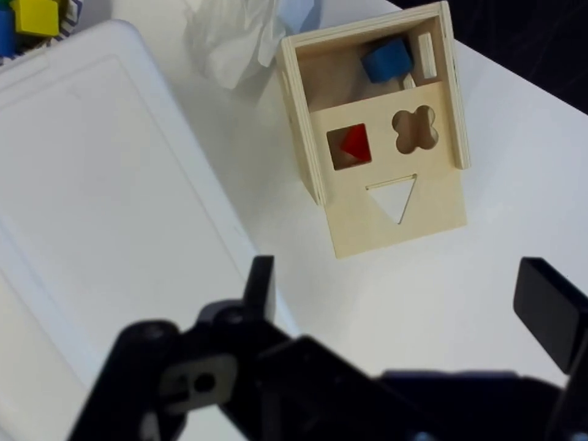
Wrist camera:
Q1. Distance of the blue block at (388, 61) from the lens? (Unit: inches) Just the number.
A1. 17.1

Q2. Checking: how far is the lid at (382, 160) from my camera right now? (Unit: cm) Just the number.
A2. 39.3

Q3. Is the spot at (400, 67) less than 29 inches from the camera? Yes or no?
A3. Yes

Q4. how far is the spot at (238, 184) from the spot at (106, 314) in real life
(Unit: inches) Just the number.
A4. 7.6

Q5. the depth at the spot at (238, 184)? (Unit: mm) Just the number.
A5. 514

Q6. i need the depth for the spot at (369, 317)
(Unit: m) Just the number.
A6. 0.566

